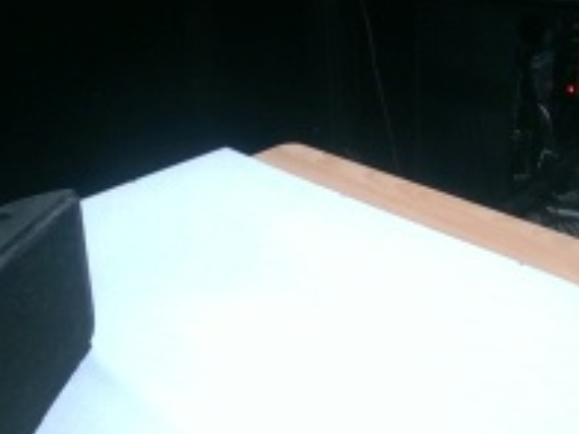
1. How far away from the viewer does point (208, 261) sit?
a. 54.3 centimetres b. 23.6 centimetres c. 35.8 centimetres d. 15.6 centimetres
a
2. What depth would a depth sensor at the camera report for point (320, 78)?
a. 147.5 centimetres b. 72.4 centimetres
a
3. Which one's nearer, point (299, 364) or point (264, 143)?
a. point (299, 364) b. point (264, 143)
a
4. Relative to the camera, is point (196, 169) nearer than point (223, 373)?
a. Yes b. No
b
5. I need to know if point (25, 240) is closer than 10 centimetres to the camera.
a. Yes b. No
a
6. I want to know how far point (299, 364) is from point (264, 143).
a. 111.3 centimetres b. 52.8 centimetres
a
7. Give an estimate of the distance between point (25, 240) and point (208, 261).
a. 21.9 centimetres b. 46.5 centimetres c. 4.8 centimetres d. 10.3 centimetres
b
